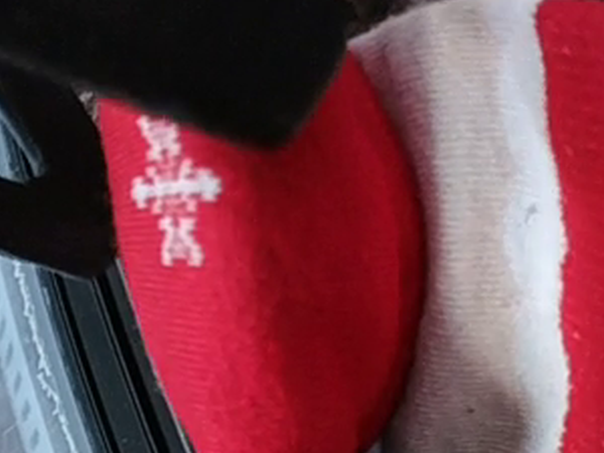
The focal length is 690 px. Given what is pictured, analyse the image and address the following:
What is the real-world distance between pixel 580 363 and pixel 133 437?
126mm

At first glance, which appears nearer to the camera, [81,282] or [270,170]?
[270,170]

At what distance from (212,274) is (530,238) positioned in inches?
1.21

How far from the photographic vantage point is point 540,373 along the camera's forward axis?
6.5 cm

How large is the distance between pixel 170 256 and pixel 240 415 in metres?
0.016

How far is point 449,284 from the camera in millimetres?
73

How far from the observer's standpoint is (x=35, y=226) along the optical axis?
8.8cm

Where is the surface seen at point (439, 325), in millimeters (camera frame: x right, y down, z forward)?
(15, 11, 74)

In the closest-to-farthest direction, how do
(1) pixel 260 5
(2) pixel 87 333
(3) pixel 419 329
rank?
(1) pixel 260 5 → (3) pixel 419 329 → (2) pixel 87 333

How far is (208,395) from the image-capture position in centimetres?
6.3

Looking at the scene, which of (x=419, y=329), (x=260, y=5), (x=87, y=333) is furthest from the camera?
(x=87, y=333)

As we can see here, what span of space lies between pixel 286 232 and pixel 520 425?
32mm

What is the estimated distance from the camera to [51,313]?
0.198 meters

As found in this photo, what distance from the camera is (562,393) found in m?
0.063

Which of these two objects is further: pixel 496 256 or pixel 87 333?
pixel 87 333

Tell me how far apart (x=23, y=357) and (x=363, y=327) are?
0.609 ft

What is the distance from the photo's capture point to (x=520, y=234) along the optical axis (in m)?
0.066

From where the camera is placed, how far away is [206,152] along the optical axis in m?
0.061

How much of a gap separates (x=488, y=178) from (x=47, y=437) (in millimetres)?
189

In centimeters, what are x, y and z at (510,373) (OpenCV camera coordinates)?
(2.2, 1.5, 6.8)

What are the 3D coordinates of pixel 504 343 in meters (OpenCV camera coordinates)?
(0.021, 0.012, 0.068)

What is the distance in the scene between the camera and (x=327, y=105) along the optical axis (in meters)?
0.065
